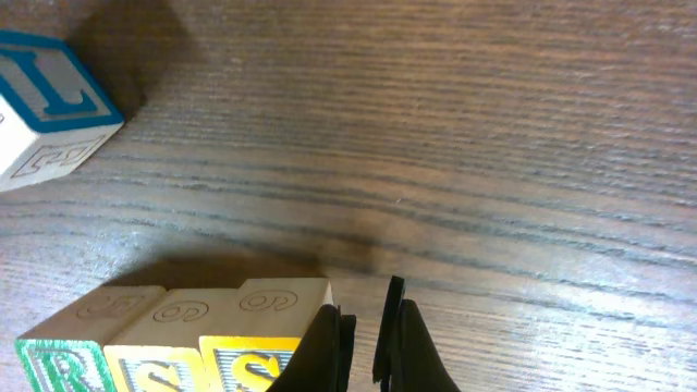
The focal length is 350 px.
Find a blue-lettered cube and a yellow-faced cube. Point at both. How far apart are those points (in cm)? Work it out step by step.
Blue-lettered cube: at (61, 119), depth: about 9.1 cm
Yellow-faced cube: at (251, 341), depth: about 9.2 cm
Gap in the image plane: about 7.6 cm
Depth gap = 9.2 - 9.1 = 0.1 cm
Distance = sqrt(gap in the image plane^2 + depth gap^2) = sqrt(7.6^2 + 0.1^2) = 7.6 cm
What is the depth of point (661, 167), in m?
0.093
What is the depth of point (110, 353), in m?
0.099
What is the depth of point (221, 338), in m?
0.093
